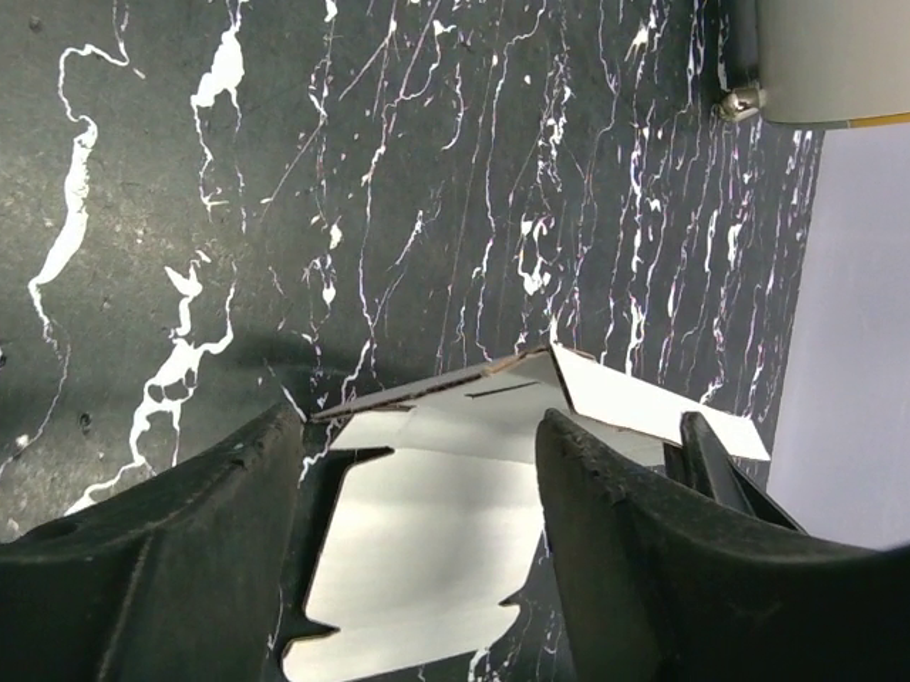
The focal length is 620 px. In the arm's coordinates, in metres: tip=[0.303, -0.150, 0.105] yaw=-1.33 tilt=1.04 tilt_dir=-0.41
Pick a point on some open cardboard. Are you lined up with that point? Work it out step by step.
Open cardboard: at (431, 554)
Where the gripper would land, going straight down: (228, 376)
Gap right in the picture ≈ 0.098 m
Gap up in the picture ≈ -0.098 m
Picture right, in the arm's axes = (cos(yaw), sin(yaw)) = (cos(-1.33), sin(-1.33)) = (0.238, -0.971)
Picture up, in the arm's axes = (-sin(yaw), cos(yaw)) = (0.971, 0.238)
Move = gap right · picture right + gap up · picture up = 0.098 · (0.238, -0.971) + (-0.098) · (0.971, 0.238) = (-0.072, -0.118) m
Target = tip + move = (0.303, -0.150) + (-0.072, -0.118) = (0.231, -0.268) m
Distance to move = √((-0.072)² + (-0.118)²) = 0.138 m
Lined up (within 0.02 m)? 0.138 ≥ 0.02, so no
